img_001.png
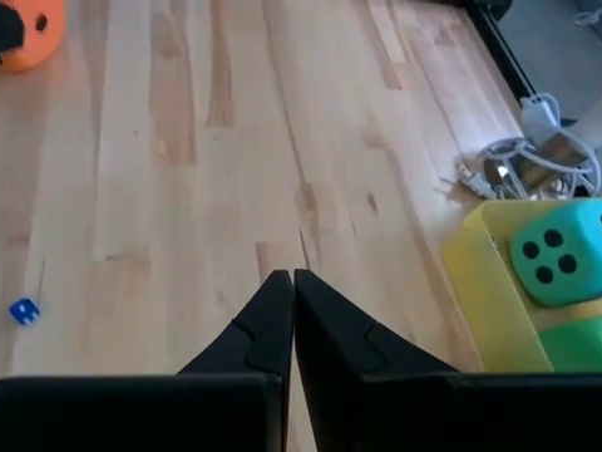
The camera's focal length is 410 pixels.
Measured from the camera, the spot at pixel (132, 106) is 0.382 m away.
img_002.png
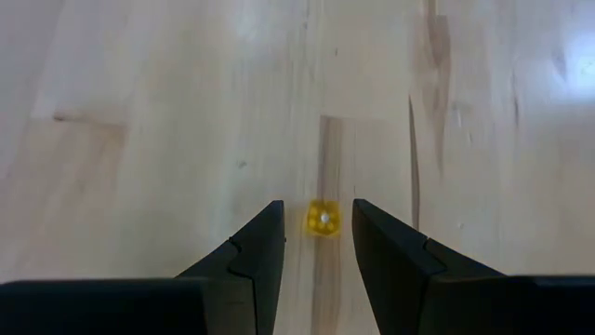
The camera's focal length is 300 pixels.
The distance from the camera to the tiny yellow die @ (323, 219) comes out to 0.129 m.
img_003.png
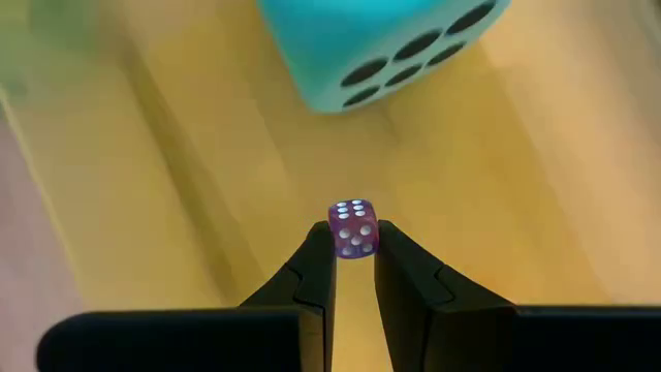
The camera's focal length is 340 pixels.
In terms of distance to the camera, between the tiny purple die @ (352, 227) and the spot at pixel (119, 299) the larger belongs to the spot at pixel (119, 299).
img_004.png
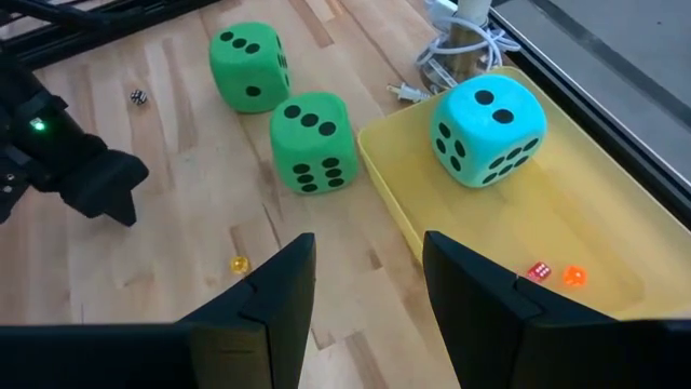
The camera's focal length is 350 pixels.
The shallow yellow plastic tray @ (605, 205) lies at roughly 0.333 m from the camera.
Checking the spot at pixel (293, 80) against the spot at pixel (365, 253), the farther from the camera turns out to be the spot at pixel (293, 80).
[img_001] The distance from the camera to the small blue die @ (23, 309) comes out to 0.258 m.
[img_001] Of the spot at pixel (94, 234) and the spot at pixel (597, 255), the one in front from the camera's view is the spot at pixel (94, 234).
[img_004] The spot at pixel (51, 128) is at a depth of 0.298 m.
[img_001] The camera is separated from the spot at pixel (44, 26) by 0.348 m.
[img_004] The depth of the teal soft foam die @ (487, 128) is 0.315 m.
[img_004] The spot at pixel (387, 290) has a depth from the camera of 0.339 m.
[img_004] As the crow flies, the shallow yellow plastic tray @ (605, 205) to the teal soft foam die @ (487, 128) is 0.141 m.
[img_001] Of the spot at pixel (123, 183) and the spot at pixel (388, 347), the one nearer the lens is the spot at pixel (388, 347).
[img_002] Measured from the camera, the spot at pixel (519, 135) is 0.151 m away.
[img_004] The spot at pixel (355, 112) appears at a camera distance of 0.441 m.
